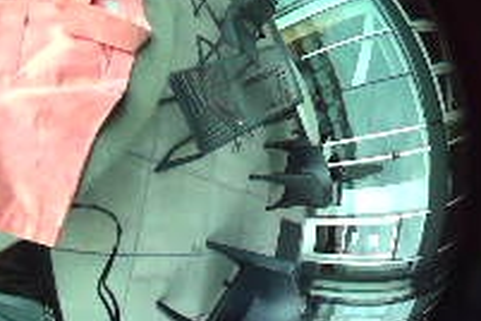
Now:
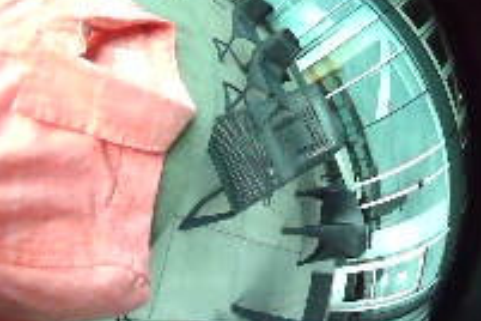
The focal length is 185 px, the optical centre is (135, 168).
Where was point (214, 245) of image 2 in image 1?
[187, 187]
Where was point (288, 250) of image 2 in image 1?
[256, 195]
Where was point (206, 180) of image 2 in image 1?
[177, 128]
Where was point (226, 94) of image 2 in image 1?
[199, 48]
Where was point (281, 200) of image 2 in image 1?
[249, 148]
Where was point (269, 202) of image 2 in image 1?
[238, 150]
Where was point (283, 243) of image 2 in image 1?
[251, 188]
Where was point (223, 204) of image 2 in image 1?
[193, 148]
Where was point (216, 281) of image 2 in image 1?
[191, 218]
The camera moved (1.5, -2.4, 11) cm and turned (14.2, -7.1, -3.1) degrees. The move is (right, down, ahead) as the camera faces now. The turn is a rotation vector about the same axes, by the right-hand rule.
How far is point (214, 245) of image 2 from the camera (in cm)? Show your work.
In image 1: (187, 187)
Lens distortion: too large to triangulate
Estimated depth ≈ 109.0 cm
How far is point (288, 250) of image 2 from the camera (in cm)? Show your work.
In image 1: (256, 195)
Lens distortion: too large to triangulate
Estimated depth ≈ 144.0 cm
